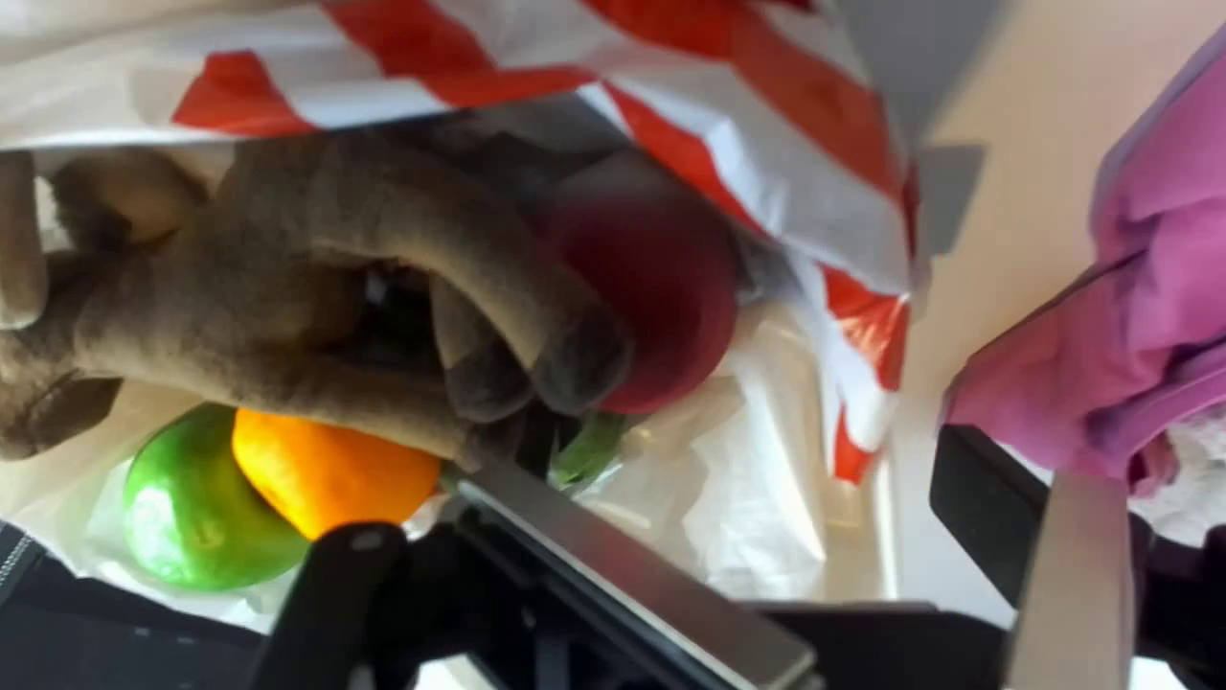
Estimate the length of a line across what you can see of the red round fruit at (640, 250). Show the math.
Physical size ≈ 7.3 cm
Edges: (609, 159), (690, 391)
Apparent size = √((690 − 609)² + (391 − 159)²) = 246 px
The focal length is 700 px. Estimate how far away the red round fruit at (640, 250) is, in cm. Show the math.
Distance = focal length × physical size ÷ apparent size = 700 × 7.3 ÷ 246 = 20.8 cm
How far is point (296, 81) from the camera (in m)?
0.141
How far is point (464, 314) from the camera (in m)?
0.195
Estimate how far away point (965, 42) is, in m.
0.209
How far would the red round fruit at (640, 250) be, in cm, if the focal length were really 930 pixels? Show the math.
Distance = focal length × physical size ÷ apparent size = 930 × 7.3 ÷ 246 = 27.6 cm
